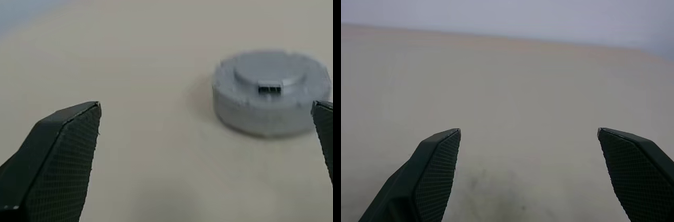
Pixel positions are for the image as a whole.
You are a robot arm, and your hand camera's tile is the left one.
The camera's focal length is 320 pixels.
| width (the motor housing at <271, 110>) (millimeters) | 74 |
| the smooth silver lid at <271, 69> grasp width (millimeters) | 74 |
